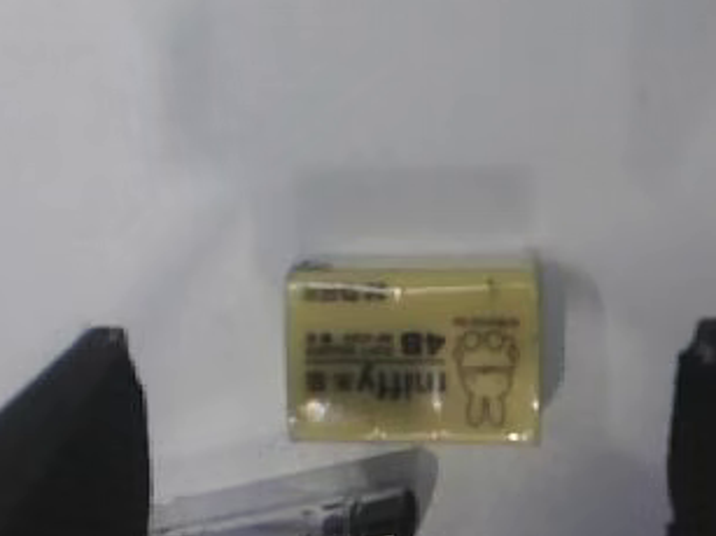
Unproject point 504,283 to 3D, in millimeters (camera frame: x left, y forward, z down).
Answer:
(-18, 141, 2)

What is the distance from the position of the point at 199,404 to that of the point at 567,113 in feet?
0.211

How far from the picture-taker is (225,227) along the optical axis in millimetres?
157

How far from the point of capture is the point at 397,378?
145mm

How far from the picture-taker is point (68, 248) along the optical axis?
0.531 feet

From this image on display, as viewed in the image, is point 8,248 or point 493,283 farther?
point 8,248

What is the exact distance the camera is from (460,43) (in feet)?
0.484

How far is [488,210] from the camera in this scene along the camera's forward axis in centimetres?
15.1

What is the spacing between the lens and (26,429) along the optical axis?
0.316 ft

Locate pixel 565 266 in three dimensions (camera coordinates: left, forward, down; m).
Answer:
(-0.027, 0.151, 0.000)

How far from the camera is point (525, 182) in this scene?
0.149 meters

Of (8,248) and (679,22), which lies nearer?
(679,22)

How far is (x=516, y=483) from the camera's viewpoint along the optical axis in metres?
0.157

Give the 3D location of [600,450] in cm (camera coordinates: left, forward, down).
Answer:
(-3.2, 15.5, 2.4)

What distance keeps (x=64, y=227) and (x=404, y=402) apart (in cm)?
5.4

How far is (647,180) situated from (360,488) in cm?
5.7

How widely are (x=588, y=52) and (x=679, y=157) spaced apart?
0.059 feet

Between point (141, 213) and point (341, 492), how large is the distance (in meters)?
0.047

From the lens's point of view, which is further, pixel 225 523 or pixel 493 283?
pixel 225 523

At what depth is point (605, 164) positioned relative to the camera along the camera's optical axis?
14.7 cm

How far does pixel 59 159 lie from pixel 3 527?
0.276 feet
